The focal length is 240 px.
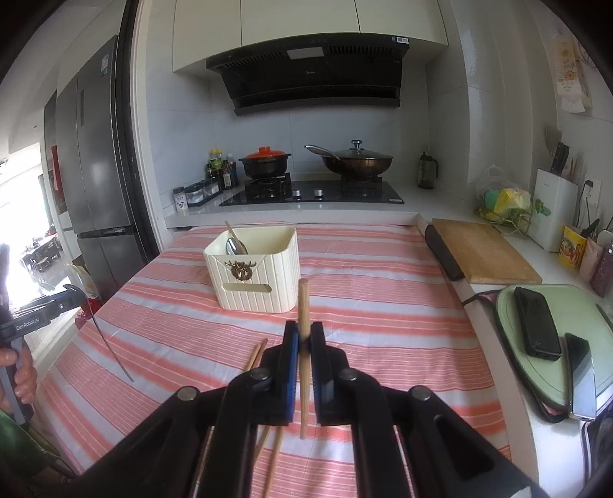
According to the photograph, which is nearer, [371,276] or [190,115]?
[371,276]

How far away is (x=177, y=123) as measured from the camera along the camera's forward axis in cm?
88.5

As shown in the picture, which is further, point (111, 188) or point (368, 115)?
point (368, 115)

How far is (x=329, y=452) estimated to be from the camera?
0.208m

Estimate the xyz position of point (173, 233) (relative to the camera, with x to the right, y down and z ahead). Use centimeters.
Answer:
(-59.0, -14.3, 95.9)

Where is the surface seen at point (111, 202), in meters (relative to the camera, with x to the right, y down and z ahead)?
(-0.957, -0.313, 0.857)

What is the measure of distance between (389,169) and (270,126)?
716 mm

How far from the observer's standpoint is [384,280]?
0.494 m

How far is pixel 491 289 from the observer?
329 millimetres

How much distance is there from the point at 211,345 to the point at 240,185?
1152 mm

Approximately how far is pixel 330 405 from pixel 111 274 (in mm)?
1622

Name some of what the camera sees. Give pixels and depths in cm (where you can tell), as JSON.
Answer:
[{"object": "fridge", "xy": [95, 153]}, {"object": "spoon", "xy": [234, 245], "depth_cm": 48.4}, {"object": "wooden cutting board", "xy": [487, 249], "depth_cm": 42.9}, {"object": "wooden chopstick", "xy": [304, 307]}, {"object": "knife block", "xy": [552, 207]}]

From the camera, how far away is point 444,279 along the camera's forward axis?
0.479 m

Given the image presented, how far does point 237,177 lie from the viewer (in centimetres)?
131.7

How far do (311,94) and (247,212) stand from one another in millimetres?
728

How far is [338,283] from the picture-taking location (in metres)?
0.494

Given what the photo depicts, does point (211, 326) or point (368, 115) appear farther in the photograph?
point (368, 115)

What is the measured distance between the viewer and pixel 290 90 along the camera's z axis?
0.947 m
